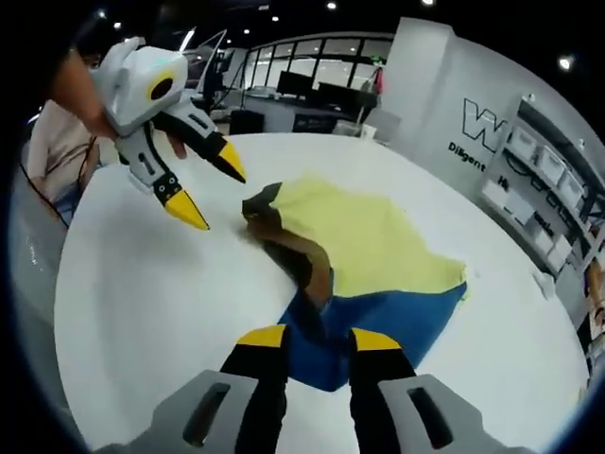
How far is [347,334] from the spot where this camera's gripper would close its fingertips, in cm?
3.1

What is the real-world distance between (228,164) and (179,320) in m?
0.152

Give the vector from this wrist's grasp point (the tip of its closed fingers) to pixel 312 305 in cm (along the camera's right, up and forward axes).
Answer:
(-1.2, 0.2, 2.1)

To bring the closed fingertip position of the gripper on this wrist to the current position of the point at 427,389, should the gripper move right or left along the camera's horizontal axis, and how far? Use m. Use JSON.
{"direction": "right", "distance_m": 0.028}

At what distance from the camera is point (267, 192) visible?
0.792 ft

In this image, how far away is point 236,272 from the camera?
0.189 metres

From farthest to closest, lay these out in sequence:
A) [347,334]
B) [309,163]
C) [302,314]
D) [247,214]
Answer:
[309,163], [247,214], [302,314], [347,334]

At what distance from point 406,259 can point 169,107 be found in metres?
0.324

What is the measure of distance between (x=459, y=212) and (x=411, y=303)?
1.665 feet

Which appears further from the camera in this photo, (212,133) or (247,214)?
(247,214)

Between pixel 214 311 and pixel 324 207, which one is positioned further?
pixel 324 207

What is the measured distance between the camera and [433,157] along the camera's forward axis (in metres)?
2.009

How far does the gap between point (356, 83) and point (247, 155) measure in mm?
3548

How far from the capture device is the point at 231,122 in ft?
7.187

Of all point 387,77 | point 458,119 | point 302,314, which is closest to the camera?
point 302,314

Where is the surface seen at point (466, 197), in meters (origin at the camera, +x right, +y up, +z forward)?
(1.822, 0.476, 1.841)

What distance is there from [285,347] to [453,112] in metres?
2.726

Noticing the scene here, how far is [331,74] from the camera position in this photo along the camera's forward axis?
2971 millimetres

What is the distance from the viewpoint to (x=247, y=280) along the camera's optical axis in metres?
0.186

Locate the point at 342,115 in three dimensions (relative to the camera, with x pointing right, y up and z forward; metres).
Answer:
(0.351, 1.470, 2.089)

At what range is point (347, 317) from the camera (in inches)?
6.11

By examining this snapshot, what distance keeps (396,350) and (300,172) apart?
0.374m

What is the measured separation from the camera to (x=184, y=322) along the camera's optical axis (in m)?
0.135

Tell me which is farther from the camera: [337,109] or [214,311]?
[337,109]

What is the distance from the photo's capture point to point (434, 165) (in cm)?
203.4

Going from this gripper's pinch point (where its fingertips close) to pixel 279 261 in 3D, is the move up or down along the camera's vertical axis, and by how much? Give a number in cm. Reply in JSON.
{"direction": "up", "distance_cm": 2.9}

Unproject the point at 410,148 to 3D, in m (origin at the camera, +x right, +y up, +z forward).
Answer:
(1.185, 1.077, 2.068)
